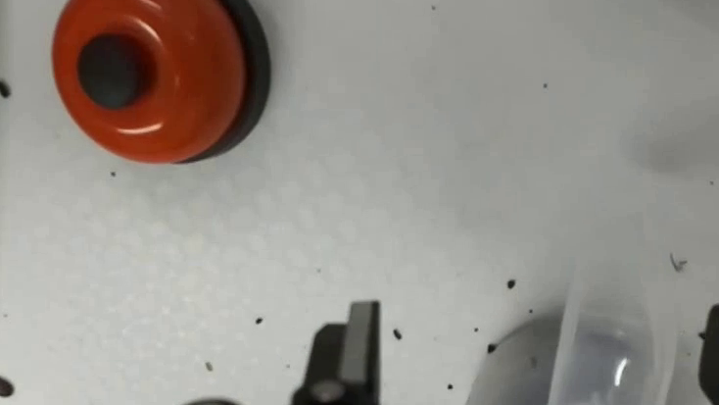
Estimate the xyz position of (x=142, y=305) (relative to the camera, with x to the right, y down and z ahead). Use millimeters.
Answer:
(-90, 43, 302)

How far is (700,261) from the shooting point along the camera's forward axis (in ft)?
0.79

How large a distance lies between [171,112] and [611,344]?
172 millimetres

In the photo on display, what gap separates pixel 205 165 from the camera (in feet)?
0.91

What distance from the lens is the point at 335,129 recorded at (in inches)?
10.34

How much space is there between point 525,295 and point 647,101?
7.9cm

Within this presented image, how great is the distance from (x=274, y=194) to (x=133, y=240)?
65 mm

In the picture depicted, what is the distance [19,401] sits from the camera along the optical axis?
332 mm

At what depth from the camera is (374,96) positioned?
0.26m

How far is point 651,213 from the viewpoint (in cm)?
24.0

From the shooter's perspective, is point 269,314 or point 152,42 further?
point 269,314

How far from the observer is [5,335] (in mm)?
325

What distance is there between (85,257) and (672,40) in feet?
0.78

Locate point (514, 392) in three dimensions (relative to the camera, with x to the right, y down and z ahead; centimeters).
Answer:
(5.0, 6.1, 22.4)

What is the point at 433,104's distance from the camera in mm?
251

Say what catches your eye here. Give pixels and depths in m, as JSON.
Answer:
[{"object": "black knob", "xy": [112, 72], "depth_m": 0.232}]

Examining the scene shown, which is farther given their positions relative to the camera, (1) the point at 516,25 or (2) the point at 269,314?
(2) the point at 269,314

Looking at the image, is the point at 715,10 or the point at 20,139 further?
the point at 20,139
